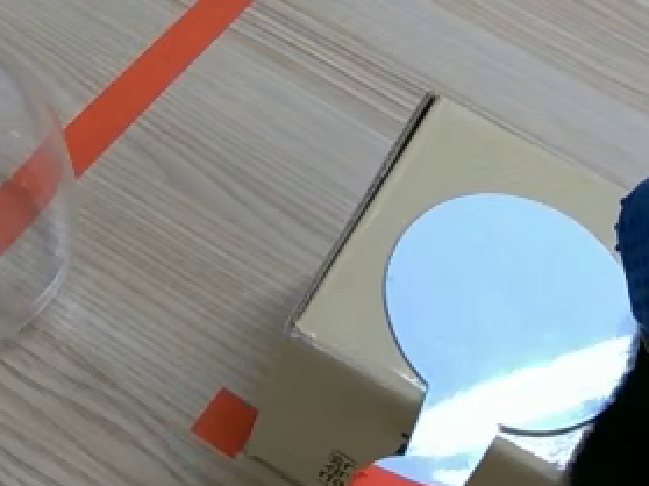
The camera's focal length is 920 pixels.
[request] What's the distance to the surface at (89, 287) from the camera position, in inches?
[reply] ~13.5 in
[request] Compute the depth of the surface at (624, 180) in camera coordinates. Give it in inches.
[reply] ~16.3 in
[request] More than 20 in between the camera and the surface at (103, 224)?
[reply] no
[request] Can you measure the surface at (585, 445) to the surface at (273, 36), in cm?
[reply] ~26.0 cm
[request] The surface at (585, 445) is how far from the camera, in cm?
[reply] ~22.8 cm
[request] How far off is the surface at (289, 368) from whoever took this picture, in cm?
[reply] ~24.7 cm
